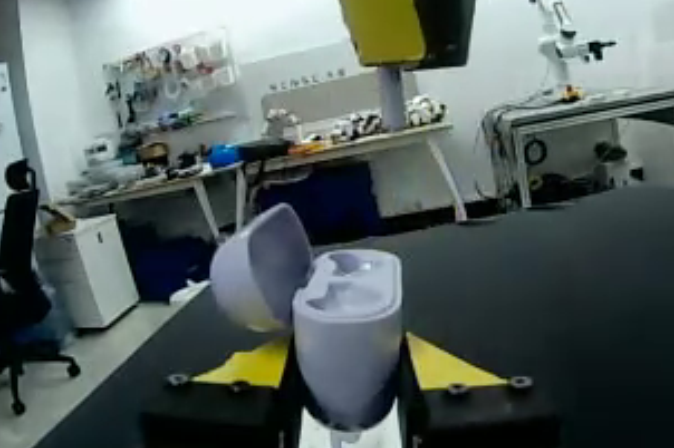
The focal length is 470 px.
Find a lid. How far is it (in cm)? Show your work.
Location: (262, 264)
Edges: (219, 248), (305, 281)
Apparent span = √((305 - 219)² + (281 - 248)²) = 92 px
True span ≈ 2.2 cm
Depth = focal length · true span / apparent span = 470 · 2.2 / 92 = 11.2 cm
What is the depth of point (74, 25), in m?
3.39
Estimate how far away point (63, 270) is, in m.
2.28
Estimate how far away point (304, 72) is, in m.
3.12
